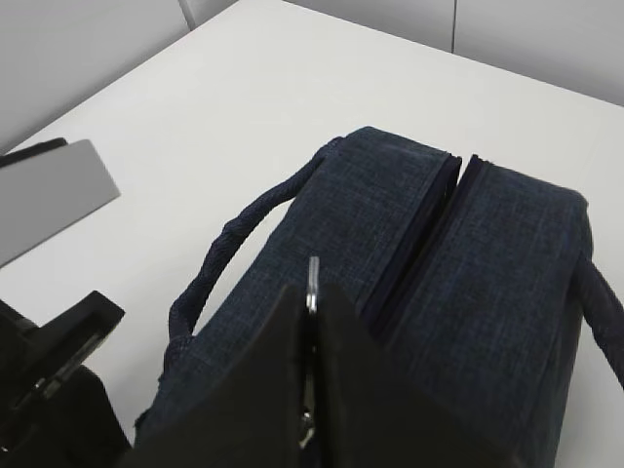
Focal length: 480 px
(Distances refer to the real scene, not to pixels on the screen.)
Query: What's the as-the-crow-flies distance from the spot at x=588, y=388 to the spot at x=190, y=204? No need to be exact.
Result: Approximately 376 millimeters.
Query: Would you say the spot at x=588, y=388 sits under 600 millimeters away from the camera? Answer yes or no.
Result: Yes.
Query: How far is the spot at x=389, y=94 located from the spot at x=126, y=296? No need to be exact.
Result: Approximately 348 millimeters.
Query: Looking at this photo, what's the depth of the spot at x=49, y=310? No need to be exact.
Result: Approximately 440 millimeters.
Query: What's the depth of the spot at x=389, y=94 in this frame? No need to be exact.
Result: Approximately 543 millimeters.
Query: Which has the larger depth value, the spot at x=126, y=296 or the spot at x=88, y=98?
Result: The spot at x=88, y=98.
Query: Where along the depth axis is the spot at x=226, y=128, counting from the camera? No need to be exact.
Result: Approximately 558 millimeters.
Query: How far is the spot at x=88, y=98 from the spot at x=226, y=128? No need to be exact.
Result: Approximately 220 millimeters.
